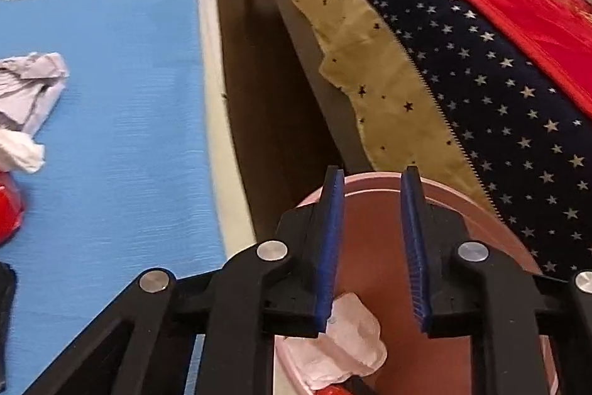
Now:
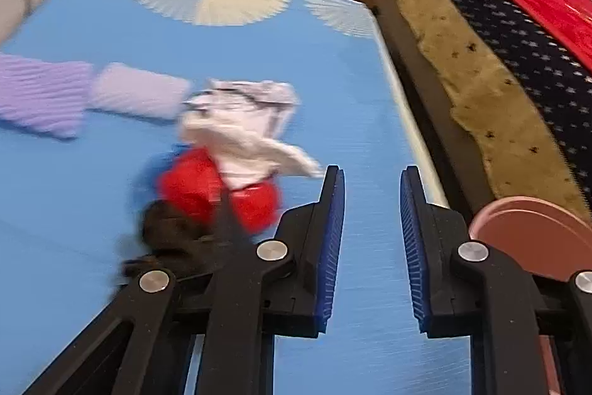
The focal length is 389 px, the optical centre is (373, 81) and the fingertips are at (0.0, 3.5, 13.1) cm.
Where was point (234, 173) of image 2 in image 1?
out of view
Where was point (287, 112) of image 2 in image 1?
[54, 87]
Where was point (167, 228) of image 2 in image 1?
out of view
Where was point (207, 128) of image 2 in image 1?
out of view
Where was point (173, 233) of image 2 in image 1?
out of view
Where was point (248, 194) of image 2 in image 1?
out of view
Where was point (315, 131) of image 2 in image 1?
[90, 108]
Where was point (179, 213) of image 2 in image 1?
out of view
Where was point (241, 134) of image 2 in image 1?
out of view
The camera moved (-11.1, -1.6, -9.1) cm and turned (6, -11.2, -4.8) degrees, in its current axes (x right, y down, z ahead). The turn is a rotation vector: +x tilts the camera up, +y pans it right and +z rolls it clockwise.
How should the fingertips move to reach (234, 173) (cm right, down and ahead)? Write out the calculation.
Match in image 1: out of view, so can't triangulate
Depth ≈ 23.2 cm
Right of the camera ≈ -8.9 cm
Down from the camera ≈ 5.9 cm
From the fingertips = (right, down, depth) - fingertips = (-8.9, 5.9, 23.2) - (0.0, 3.5, 13.1) = (-8.9, 2.4, 10.1) cm
Would the fingertips close on that exact spot? no
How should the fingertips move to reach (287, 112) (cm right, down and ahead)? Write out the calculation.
Match in image 1: (54, 87)
Lens distortion: too large to triangulate
Depth ≈ 34.8 cm
Right of the camera ≈ -7.9 cm
Down from the camera ≈ 2.8 cm
From the fingertips = (right, down, depth) - fingertips = (-7.9, 2.8, 34.8) - (0.0, 3.5, 13.1) = (-7.9, -0.7, 21.7) cm
Would the fingertips close on that exact spot? no
